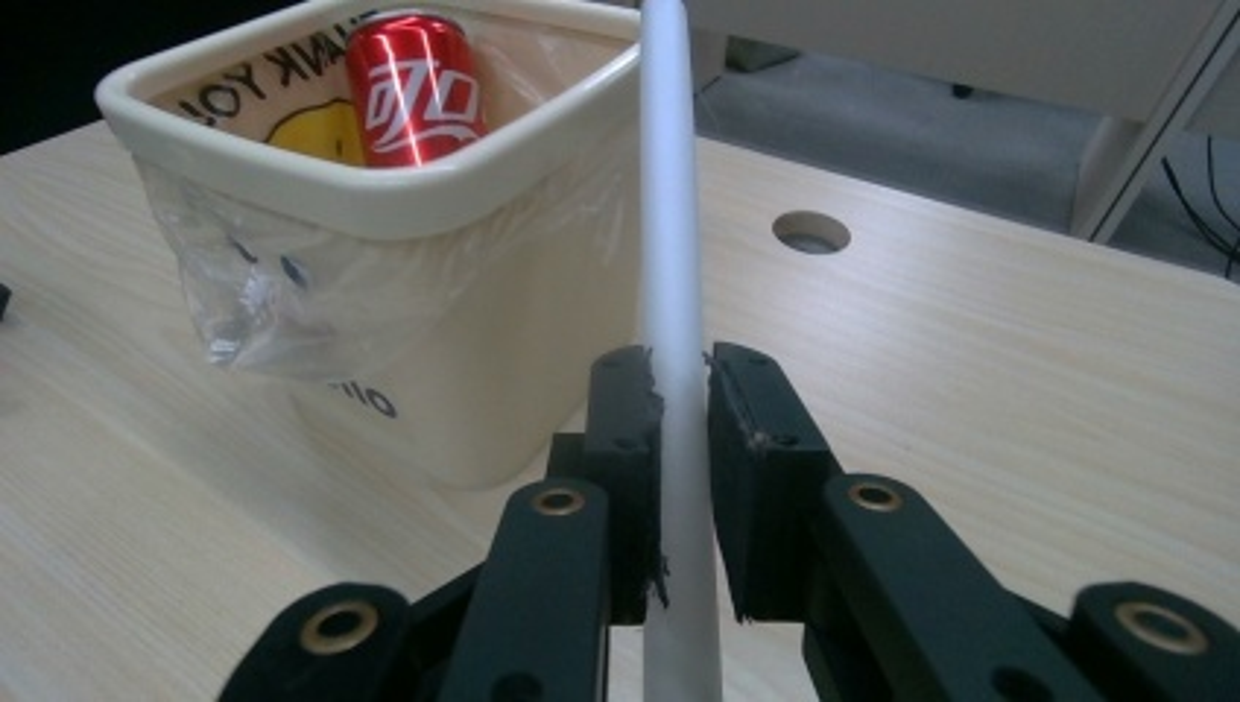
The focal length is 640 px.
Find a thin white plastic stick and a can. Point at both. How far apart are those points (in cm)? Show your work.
Thin white plastic stick: pixel (682, 627), depth: about 8.3 cm
Can: pixel (416, 86), depth: about 26.2 cm
Gap across the image: about 17.2 cm
Depth gap = 26.2 - 8.3 = 17.9 cm
Total distance = sqrt(gap across the image^2 + depth gap^2) = sqrt(17.2^2 + 17.9^2) = 24.8 cm
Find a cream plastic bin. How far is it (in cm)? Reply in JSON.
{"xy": [425, 288], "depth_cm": 18.2}
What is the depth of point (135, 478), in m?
0.27
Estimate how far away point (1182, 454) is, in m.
0.29
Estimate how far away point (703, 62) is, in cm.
195.2
